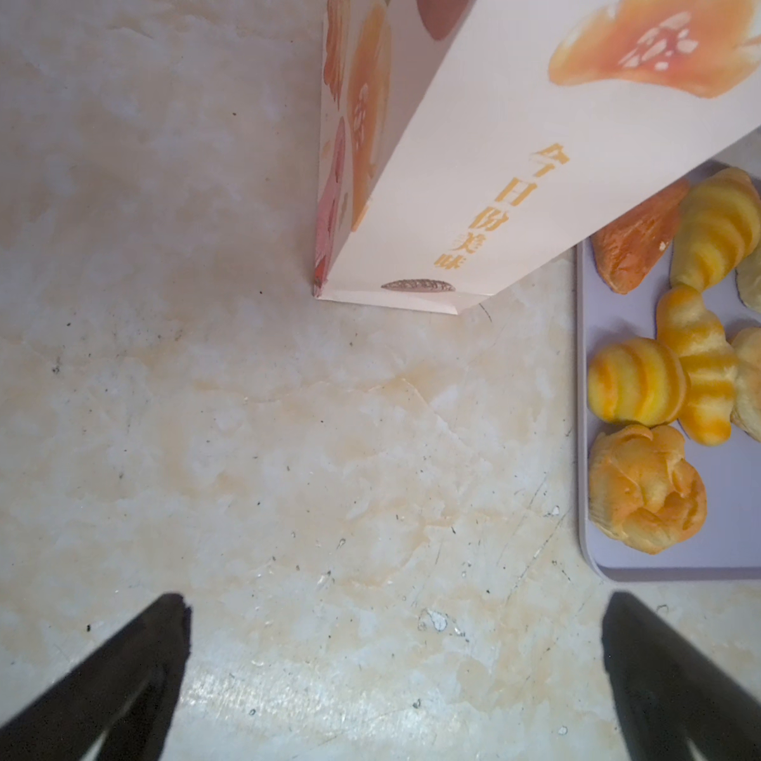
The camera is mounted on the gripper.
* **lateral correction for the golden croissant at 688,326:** Right.
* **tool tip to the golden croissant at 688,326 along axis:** 11 inches.
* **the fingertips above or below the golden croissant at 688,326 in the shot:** Below.
